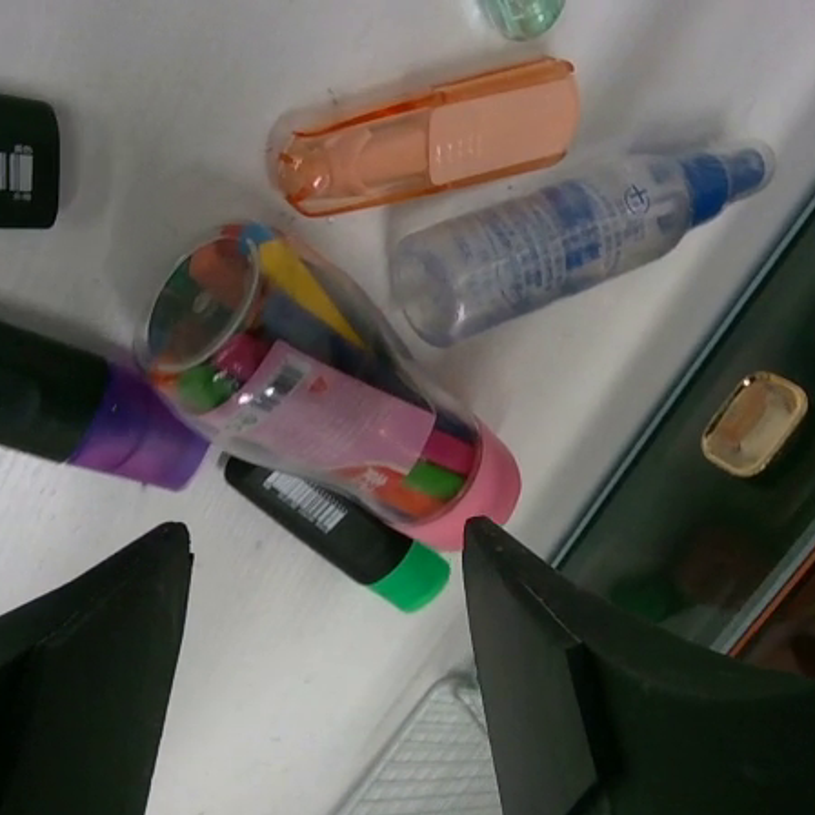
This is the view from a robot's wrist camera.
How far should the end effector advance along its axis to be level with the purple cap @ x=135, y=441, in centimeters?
Around 2.8 cm
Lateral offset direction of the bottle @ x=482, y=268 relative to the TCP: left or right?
Right
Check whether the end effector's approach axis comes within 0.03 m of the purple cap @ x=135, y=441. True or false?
False
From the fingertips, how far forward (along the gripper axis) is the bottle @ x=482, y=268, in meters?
Around 0.068 m
